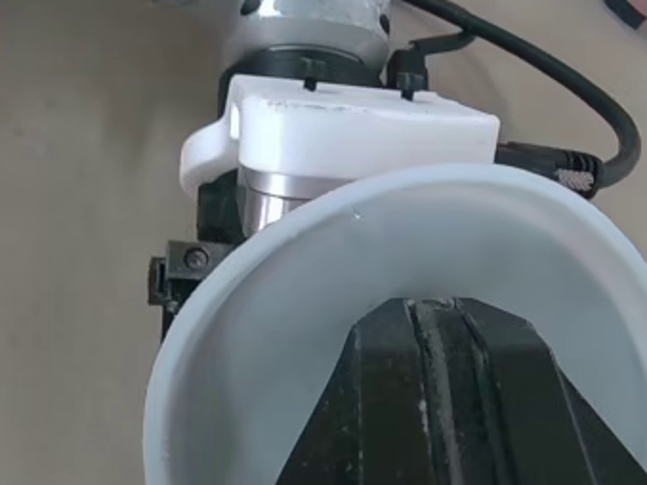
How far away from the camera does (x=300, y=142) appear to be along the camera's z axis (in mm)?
123

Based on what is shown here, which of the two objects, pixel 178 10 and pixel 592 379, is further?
pixel 178 10

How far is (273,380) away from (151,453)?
0.062 ft

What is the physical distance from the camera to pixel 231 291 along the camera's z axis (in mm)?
91

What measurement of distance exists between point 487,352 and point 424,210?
0.03 m

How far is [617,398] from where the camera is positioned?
0.306 feet

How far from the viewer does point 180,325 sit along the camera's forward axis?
0.09 metres

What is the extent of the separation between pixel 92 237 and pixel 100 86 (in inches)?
1.96

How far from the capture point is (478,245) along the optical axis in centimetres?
10.0

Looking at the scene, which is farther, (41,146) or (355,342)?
(41,146)

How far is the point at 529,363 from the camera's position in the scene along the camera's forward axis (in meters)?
0.07

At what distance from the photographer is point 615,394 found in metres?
0.09

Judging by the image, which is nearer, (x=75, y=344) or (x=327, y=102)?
(x=327, y=102)

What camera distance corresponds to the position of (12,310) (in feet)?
0.70

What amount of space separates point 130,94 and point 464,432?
7.81 inches

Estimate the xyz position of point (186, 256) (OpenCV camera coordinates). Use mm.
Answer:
(-29, 3, 158)

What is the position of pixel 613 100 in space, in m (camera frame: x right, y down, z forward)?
(0.104, -0.051, 0.261)

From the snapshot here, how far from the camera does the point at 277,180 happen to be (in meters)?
0.12

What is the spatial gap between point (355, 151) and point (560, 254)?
0.134 feet

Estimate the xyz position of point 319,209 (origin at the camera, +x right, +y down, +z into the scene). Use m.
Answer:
(0.000, -0.004, 0.093)

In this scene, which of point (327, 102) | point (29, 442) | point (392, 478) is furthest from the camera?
point (29, 442)

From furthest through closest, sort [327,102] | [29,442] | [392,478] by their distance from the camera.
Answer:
[29,442], [327,102], [392,478]

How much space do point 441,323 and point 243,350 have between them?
28 mm
